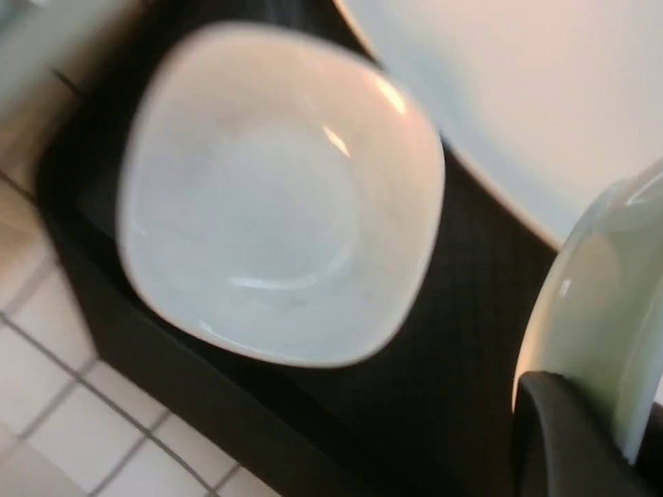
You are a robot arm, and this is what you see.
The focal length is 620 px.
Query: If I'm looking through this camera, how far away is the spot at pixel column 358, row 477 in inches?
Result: ~10.4 inches
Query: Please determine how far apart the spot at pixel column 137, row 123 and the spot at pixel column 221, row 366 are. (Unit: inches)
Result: ~3.9 inches
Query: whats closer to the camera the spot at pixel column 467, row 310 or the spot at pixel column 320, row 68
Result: the spot at pixel column 320, row 68
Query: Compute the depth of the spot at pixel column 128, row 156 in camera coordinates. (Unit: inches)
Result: ~9.3 inches
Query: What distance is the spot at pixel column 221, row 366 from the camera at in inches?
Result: ~9.9 inches
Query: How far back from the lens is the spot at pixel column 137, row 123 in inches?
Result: ~9.2 inches
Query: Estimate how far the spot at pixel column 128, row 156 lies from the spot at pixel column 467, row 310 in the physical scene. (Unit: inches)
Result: ~6.3 inches
